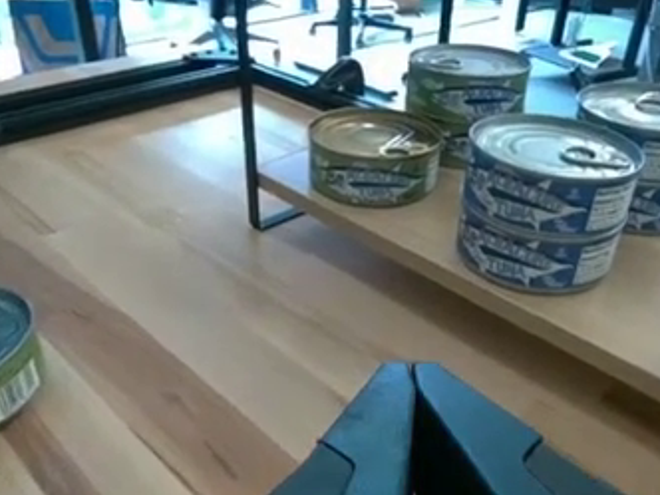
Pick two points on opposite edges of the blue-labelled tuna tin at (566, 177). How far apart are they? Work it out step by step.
Real size ≈ 7.5 cm
Edges: (471, 164), (633, 187)
Size in the image = √((633 - 471)² + (187 - 164)²) = 164 px
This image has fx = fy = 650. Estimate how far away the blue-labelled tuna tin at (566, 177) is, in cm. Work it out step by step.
Distance = focal length · real size / size in the image = 650 · 7.5 / 164 = 29.7 cm
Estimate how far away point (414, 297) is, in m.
0.397
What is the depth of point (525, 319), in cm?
31.7
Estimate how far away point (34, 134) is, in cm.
58.2
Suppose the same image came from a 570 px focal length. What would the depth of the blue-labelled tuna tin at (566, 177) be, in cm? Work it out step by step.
Distance = focal length · real size / size in the image = 570 · 7.5 / 164 = 26.1 cm
